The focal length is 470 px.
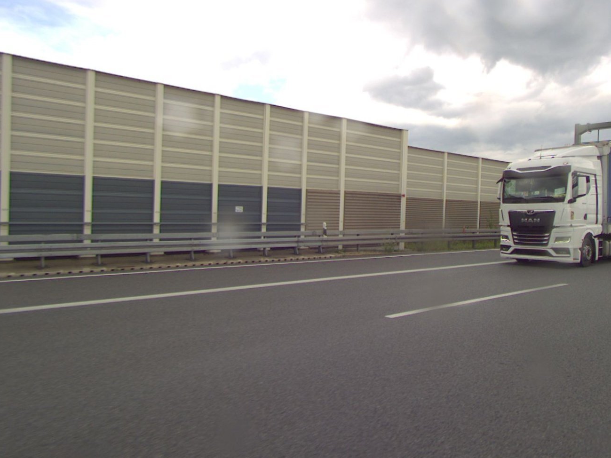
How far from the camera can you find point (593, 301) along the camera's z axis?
800 centimetres

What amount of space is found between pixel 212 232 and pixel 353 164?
25.3 ft

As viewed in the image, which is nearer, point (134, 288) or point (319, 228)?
point (134, 288)

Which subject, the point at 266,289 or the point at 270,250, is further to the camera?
the point at 270,250

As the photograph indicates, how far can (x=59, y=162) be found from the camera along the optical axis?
1383 centimetres

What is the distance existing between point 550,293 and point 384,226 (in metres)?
12.7

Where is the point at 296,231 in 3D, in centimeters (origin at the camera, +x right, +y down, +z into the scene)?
(-33, 6, 1720)

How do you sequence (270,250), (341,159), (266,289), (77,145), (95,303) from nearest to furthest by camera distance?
1. (95,303)
2. (266,289)
3. (77,145)
4. (270,250)
5. (341,159)

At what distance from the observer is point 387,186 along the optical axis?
21.7m

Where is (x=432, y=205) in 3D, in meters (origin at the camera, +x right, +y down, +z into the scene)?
(8.04, -1.41, 29.08)

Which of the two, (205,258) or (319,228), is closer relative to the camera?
(205,258)

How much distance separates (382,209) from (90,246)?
12528mm

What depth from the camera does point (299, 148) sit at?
18609 millimetres

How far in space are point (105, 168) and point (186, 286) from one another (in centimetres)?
662

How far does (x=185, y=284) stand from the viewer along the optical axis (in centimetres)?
989

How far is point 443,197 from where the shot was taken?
1171 inches

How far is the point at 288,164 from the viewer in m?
18.4

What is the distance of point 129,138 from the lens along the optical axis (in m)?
14.9

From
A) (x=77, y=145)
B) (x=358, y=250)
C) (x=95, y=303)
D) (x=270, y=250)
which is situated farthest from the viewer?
(x=358, y=250)

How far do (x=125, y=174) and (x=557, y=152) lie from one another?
1419 cm

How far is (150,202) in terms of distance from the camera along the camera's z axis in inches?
605

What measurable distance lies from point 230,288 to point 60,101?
8.40 metres

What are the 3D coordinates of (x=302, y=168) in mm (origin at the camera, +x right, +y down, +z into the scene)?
(-119, -2340, 18719)
